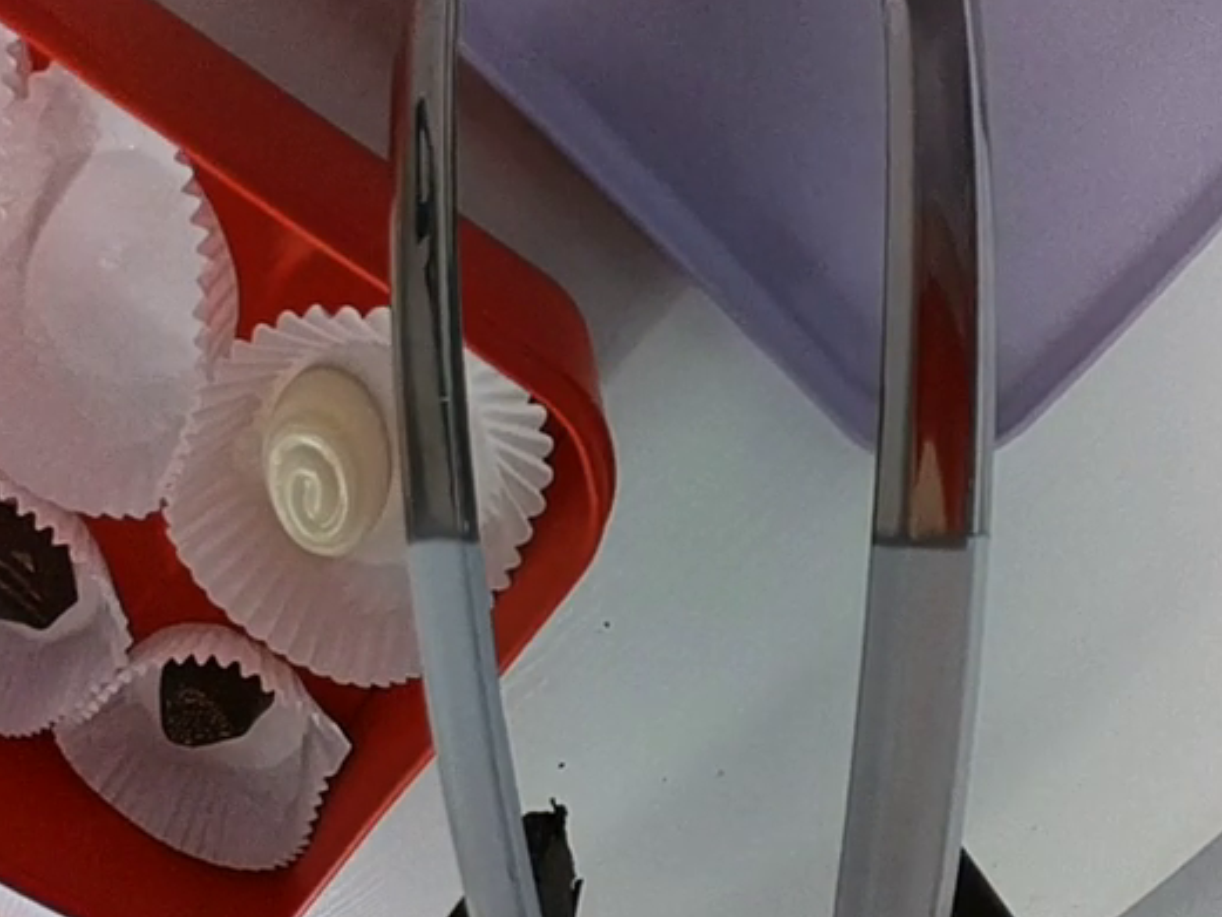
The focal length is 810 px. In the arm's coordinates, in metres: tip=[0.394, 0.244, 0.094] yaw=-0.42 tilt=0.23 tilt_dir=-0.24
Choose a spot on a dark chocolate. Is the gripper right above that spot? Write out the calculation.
Dark chocolate: pixel (214, 704)
Going straight down, the gripper lands at: (622, 500)
Error right in the image ≈ -0.104 m
Error up in the image ≈ -0.033 m
Image right, in the arm's axes = (cos(yaw), sin(yaw)) = (cos(-0.42), sin(-0.42)) = (0.913, -0.408)
Image up, in the arm's axes = (-sin(yaw), cos(yaw)) = (0.408, 0.913)
Move = error right * image right + error up * image up = -0.104 * (0.913, -0.408) + (-0.033) * (0.408, 0.913) = (-0.108, 0.012) m
Target = tip + move = (0.394, 0.244) + (-0.108, 0.012) = (0.286, 0.256) m
Length of the move = sqrt((-0.108)^2 + 0.012^2) = 0.109 m
Lined up (within 0.02 m)? 0.109 >= 0.02, so no
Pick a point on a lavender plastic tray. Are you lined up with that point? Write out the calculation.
Lavender plastic tray: pixel (679, 24)
Going straight down, the gripper lands at: (622, 500)
Error right in the image ≈ 0.016 m
Error up in the image ≈ 0.100 m
Image right, in the arm's axes = (cos(yaw), sin(yaw)) = (cos(-0.42), sin(-0.42)) = (0.913, -0.408)
Image up, in the arm's axes = (-sin(yaw), cos(yaw)) = (0.408, 0.913)
Move = error right * image right + error up * image up = 0.016 * (0.913, -0.408) + 0.100 * (0.408, 0.913) = (0.055, 0.085) m
Target = tip + move = (0.394, 0.244) + (0.055, 0.085) = (0.449, 0.329) m
Length of the move = sqrt(0.055^2 + 0.085^2) = 0.101 m
Lined up (within 0.02 m)? 0.101 >= 0.02, so no
